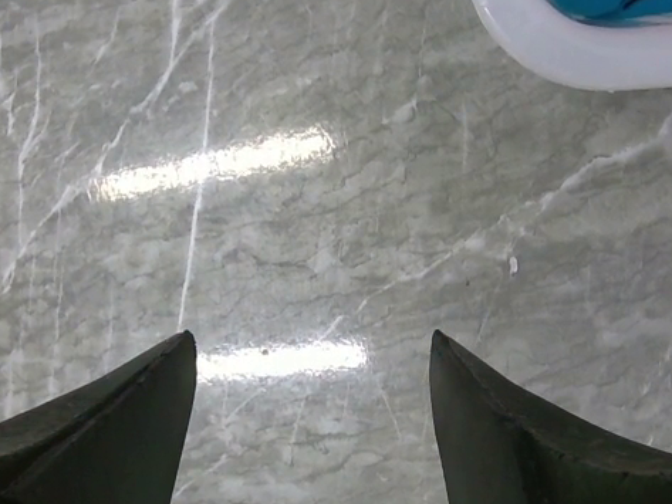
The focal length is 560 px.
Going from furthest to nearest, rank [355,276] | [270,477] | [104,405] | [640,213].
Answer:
1. [270,477]
2. [355,276]
3. [640,213]
4. [104,405]

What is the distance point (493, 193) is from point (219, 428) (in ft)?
0.614

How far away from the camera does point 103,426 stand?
88mm

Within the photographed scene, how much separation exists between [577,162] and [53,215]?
0.870 ft

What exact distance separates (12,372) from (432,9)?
0.305 m

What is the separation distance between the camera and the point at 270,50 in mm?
262

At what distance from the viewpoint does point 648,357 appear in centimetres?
24.3

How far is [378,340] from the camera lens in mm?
270

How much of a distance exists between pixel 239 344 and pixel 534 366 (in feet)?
0.478

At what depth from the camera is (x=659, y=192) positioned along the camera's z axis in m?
0.232

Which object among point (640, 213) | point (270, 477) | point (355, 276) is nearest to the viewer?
point (640, 213)

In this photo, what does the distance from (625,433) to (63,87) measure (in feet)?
1.060

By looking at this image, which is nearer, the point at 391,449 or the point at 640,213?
the point at 640,213

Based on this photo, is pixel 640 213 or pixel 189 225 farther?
pixel 189 225

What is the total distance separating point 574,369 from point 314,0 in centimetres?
20.3

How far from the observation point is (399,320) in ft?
0.874

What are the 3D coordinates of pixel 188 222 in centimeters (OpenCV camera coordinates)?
(-7.5, -1.5, 28.5)

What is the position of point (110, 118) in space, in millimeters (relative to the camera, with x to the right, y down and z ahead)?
(-115, -68, 286)

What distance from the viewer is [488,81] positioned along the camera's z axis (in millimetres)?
242

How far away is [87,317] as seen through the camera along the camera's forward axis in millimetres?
308

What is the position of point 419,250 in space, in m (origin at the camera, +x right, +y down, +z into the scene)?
(0.039, 0.000, 0.259)

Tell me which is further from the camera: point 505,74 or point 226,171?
point 226,171

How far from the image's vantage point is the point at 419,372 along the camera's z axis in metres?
0.268
